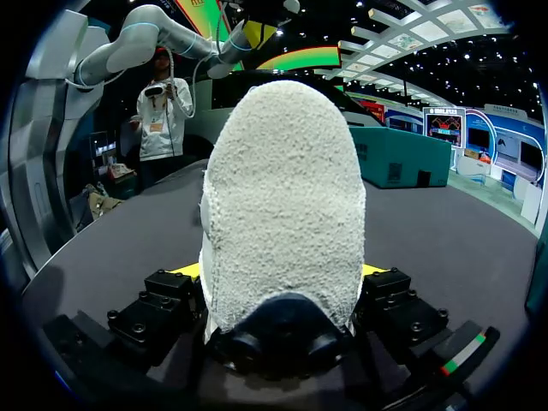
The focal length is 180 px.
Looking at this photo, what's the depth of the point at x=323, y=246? Approx. 0.06 m
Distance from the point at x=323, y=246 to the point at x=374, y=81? Approx. 6.86 m
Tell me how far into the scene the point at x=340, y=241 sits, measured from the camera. Approx. 0.06 m
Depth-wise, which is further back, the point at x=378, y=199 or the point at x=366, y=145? The point at x=366, y=145
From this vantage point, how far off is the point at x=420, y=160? Approx. 0.35 m
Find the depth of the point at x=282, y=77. Approx. 2.21 m
